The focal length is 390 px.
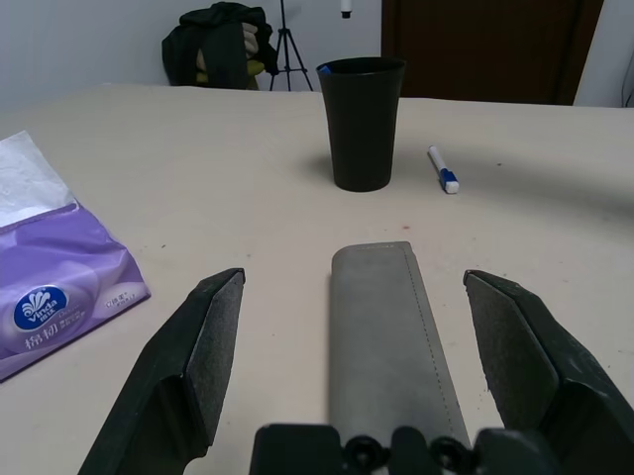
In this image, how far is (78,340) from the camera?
248 millimetres

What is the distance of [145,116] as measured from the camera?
28.07 inches

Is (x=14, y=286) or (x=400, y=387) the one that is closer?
(x=400, y=387)

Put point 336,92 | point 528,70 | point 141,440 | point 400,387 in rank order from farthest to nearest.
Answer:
point 528,70 > point 336,92 > point 400,387 > point 141,440

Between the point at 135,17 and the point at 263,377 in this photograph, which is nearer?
the point at 263,377

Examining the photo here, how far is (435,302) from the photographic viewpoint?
0.249 meters

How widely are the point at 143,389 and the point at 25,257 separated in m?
0.211

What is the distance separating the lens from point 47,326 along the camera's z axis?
8.92 inches

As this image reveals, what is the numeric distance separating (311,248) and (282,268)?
0.103 feet

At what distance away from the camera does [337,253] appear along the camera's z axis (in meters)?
0.261

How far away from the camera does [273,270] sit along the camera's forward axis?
29.3 cm

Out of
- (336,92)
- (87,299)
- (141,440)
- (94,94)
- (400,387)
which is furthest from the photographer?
(94,94)

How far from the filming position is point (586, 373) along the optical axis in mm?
71

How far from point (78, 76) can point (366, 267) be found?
1489 mm

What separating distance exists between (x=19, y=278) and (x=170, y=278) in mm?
97

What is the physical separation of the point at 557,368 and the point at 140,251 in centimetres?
32.5

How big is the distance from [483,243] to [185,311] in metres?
0.260

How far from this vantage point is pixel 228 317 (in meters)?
0.105

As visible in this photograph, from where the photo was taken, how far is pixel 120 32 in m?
1.407

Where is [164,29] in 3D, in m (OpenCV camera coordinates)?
(-0.616, -0.863, 1.562)

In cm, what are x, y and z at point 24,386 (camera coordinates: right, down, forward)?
(-16.8, 8.4, 22.1)

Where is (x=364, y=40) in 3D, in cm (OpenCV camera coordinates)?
(24.6, -103.5, 198.2)

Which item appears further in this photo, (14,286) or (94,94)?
(94,94)
